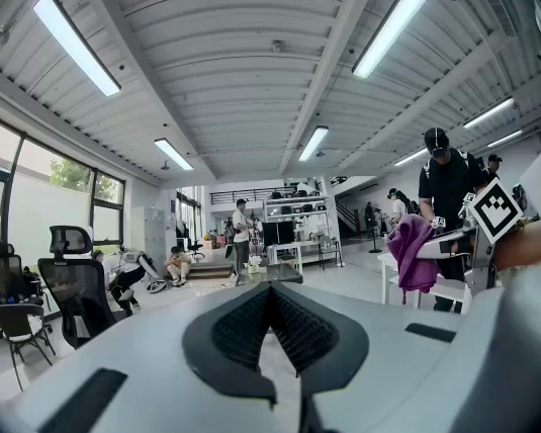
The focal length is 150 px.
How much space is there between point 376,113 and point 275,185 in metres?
3.735

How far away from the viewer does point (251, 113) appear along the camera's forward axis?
210.4 cm

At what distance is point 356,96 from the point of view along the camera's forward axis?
69.74 inches

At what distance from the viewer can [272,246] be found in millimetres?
3103

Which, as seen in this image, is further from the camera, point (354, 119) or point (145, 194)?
point (145, 194)

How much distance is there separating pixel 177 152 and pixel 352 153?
4.264 meters

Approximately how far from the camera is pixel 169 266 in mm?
3181

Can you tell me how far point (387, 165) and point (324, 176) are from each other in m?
2.501

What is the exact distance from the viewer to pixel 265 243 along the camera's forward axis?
9.885ft

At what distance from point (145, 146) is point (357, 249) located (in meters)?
6.399

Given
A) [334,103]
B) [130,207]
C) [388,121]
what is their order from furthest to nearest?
[130,207] > [388,121] > [334,103]

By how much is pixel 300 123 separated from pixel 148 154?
127.46 inches

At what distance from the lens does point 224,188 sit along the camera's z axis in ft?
16.994

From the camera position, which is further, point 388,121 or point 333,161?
point 333,161

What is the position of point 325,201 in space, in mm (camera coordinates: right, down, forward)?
(1621, -424, 4393)

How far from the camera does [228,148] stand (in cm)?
308.6

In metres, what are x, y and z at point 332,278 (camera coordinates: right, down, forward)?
(1.244, 1.271, 2.904)

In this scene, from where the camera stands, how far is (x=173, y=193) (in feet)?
15.696

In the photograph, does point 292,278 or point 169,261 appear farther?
point 169,261

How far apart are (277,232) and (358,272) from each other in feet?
6.400

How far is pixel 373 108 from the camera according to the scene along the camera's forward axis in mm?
2007

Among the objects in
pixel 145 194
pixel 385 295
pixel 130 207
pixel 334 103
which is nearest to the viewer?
pixel 385 295

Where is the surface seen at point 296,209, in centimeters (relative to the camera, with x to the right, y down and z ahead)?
(74.1, -18.2, 427.5)
